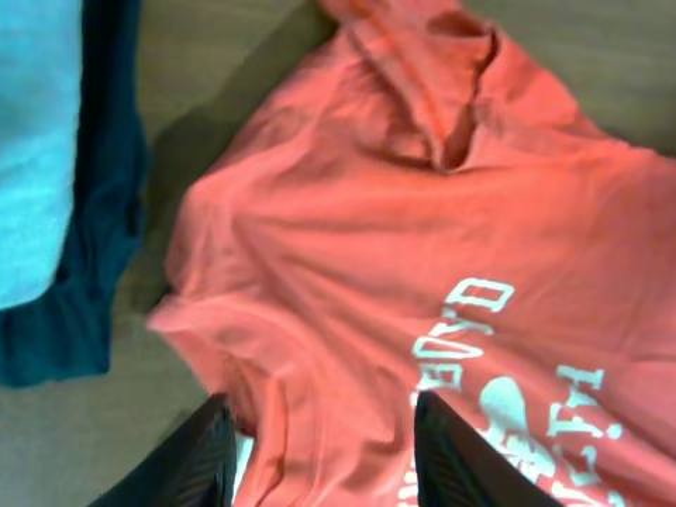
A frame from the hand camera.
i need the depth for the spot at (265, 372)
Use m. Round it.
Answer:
about 0.24 m
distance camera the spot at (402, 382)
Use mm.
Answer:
about 269 mm
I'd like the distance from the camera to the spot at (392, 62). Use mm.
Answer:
about 237 mm
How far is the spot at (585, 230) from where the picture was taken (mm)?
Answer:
about 306 mm
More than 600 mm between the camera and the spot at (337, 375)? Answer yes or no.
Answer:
no
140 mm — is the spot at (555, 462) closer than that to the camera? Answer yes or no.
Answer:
no
